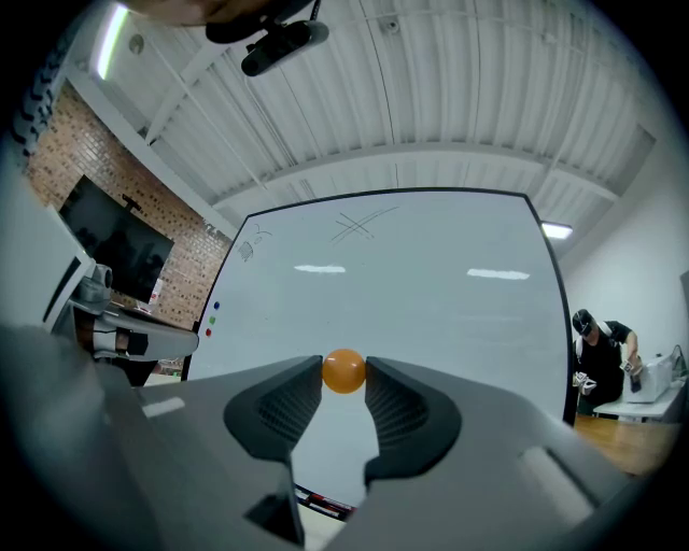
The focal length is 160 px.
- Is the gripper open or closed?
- The gripper is closed on an object between its fingertips.
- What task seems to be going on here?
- The gripper seems to be holding up a small orange ball in front of a whiteboard.
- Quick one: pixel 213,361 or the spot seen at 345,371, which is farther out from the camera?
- pixel 213,361
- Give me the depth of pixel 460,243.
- 367mm
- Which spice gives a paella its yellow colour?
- Saffron
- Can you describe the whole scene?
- This is a fisheye view of a room with a large whiteboard, a white ribbed ceiling and a brick wall with a dark screen on the left. On the right, a person in dark clothes and a cap is near a white table. Gripper fingers fill the lower middle of the view.
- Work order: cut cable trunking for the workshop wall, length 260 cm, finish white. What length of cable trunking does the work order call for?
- 260 cm
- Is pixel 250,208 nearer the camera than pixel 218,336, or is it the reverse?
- pixel 218,336
